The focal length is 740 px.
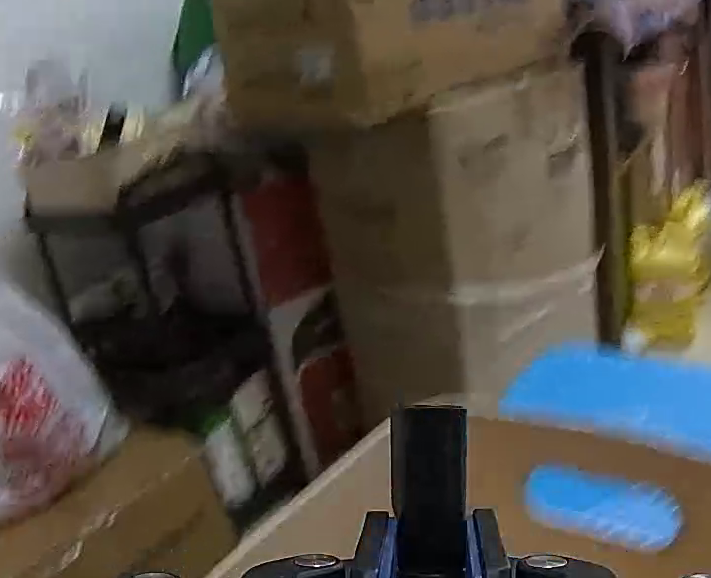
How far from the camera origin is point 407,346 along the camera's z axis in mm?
1092

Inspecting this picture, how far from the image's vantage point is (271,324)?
3.755 ft

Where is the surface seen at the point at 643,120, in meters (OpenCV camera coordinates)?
(0.585, -0.358, 1.426)

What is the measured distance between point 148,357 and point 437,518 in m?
1.051

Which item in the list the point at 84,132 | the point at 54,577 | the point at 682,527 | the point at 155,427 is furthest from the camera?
the point at 155,427

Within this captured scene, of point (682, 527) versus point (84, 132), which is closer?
point (682, 527)

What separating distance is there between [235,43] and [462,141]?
0.327 metres

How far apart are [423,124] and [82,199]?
1.518 feet

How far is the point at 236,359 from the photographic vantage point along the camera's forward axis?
1.123m

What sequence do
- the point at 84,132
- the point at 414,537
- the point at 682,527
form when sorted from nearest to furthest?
the point at 414,537, the point at 682,527, the point at 84,132

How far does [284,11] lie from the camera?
0.855 meters

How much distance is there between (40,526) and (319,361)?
1.709 feet

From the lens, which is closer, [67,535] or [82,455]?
[67,535]

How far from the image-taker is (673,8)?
1.322 meters

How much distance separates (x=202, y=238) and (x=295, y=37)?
1.307 feet

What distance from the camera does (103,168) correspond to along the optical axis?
90.8cm

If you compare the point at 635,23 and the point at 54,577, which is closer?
the point at 54,577

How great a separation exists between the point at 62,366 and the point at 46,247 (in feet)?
0.786

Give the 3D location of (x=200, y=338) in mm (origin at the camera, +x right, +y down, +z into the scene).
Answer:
(-241, 73, 1133)

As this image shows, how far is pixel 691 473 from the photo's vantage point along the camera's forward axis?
0.285 meters

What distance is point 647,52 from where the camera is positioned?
1469 millimetres

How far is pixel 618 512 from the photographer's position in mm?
419

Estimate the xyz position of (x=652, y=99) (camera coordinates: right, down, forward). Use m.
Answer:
(0.622, -0.416, 1.460)
